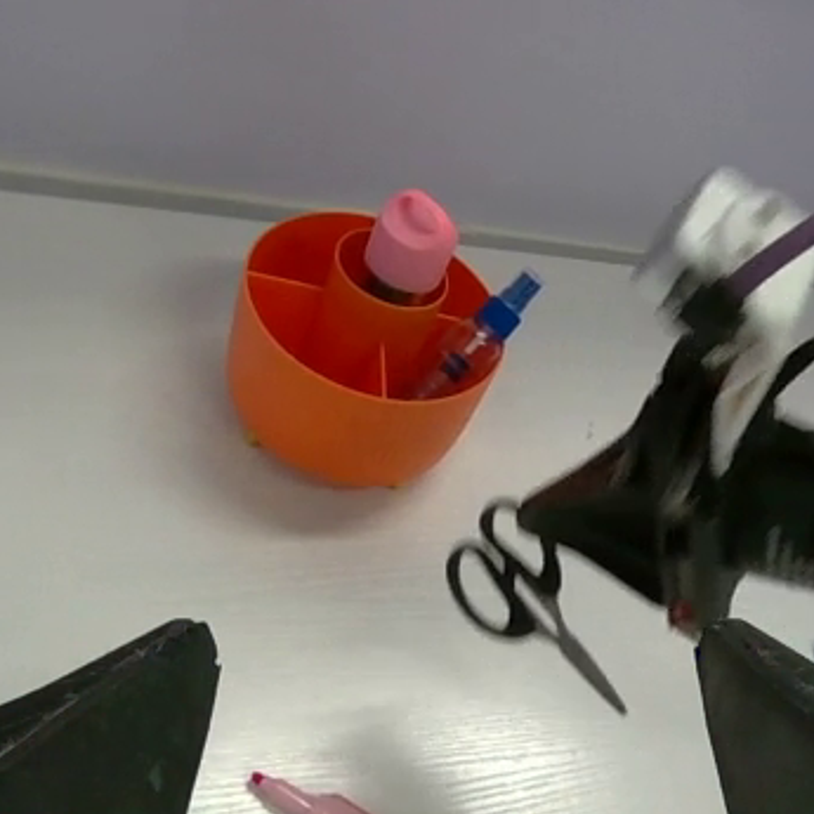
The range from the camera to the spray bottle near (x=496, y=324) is 0.508 meters.
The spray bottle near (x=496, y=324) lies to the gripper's right.
